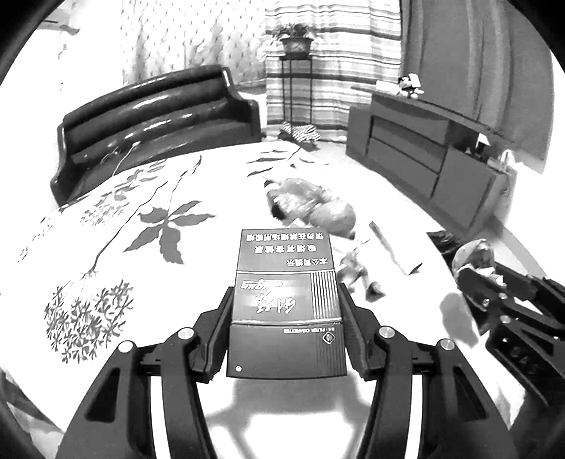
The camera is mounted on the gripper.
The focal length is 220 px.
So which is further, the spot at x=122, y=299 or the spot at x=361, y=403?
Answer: spot at x=122, y=299
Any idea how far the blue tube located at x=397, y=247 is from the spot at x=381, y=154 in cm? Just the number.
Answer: 156.0
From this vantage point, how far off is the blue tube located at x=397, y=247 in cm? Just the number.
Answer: 19.9
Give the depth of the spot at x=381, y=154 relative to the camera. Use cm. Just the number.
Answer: 147.3
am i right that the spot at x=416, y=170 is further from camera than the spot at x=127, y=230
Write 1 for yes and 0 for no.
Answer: 1
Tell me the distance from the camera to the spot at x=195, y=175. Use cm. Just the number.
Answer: 36.7
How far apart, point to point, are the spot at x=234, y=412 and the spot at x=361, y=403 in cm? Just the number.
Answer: 8.5
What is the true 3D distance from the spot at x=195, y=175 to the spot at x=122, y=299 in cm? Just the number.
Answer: 26.9
